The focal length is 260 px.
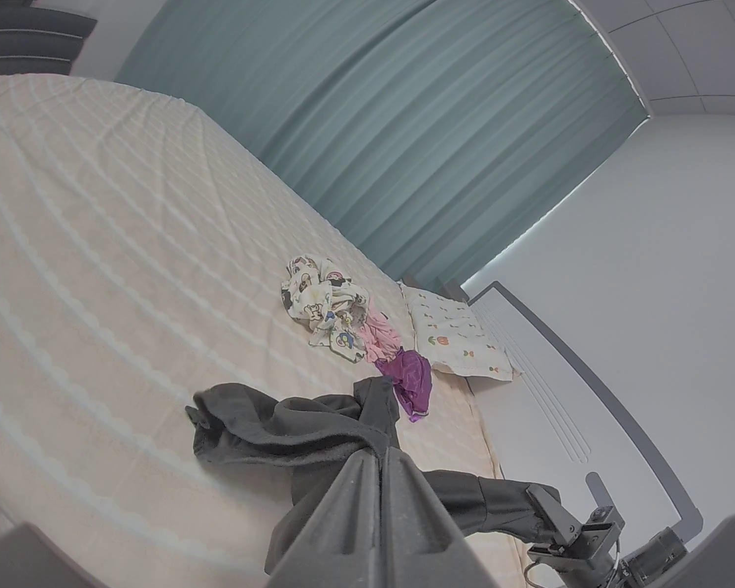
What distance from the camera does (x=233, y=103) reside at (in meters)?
1.399

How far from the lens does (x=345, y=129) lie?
1474 millimetres

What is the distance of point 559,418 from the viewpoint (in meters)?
0.626

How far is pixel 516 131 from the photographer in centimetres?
139.0

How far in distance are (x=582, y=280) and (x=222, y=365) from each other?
1337 mm

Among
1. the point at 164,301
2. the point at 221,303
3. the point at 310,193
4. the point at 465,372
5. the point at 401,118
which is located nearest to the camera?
the point at 164,301

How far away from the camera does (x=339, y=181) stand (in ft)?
5.280

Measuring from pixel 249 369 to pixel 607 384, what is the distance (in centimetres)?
96.6

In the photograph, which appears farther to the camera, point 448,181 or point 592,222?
point 448,181

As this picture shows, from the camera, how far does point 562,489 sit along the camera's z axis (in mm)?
463

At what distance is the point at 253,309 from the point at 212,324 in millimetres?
102

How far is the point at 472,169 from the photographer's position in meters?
1.522

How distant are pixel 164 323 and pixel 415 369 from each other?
548mm

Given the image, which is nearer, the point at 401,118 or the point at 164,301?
the point at 164,301

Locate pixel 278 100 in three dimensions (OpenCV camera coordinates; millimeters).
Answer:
(-565, -1237, 1383)

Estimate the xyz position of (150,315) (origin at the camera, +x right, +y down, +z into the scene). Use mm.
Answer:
(-295, 22, 286)

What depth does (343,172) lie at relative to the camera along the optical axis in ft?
5.205

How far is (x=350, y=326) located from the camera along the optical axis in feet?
2.057

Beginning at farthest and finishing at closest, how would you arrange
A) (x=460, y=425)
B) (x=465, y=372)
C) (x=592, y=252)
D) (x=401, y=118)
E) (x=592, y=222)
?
(x=401, y=118) → (x=592, y=222) → (x=592, y=252) → (x=465, y=372) → (x=460, y=425)

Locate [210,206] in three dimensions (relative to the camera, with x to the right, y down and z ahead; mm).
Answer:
(-399, -229, 586)

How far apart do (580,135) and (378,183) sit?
1506mm

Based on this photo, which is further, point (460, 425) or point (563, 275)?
point (563, 275)

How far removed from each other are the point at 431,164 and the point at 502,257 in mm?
785
